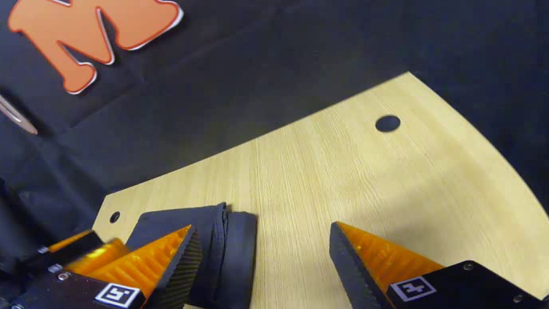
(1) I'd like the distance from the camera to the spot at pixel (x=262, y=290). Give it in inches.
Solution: Around 14.1 in
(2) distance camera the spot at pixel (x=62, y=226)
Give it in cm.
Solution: Around 76.8 cm
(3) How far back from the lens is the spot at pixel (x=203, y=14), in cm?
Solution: Around 39.0 cm
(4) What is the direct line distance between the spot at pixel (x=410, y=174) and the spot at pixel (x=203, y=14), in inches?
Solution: Around 19.4 in
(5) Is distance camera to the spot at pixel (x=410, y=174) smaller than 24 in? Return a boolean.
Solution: True
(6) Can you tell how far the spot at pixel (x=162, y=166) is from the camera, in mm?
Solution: Around 687 mm
